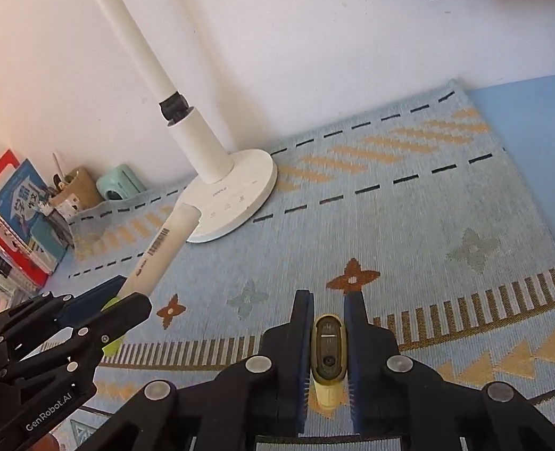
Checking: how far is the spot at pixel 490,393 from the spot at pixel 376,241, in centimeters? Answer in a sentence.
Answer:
That's roughly 22.1 centimeters.
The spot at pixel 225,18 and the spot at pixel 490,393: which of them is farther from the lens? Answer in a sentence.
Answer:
The spot at pixel 225,18 is further.
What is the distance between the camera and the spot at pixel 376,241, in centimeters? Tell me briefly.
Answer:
Roughly 27.2 centimeters from the viewpoint.
